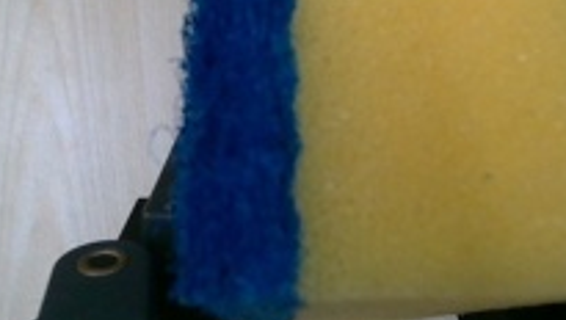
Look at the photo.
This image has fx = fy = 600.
For this image, determine the depth of the spot at <45, 89>. [millimetres]
210 millimeters
Which has more distance from the camera: the spot at <56, 95> or the spot at <396, 122>?
the spot at <56, 95>
what depth is the spot at <321, 34> at
[millimetres]
55 millimeters
distance camera the spot at <421, 4>
[millimetres]
56 millimeters
In this image, which is closer: the spot at <45, 142> or the spot at <310, 67>?
the spot at <310, 67>
Estimate, in the real 3D scene, the distance from the spot at <321, 34> to the spot at <421, 4>. [millimetres]
10 millimeters
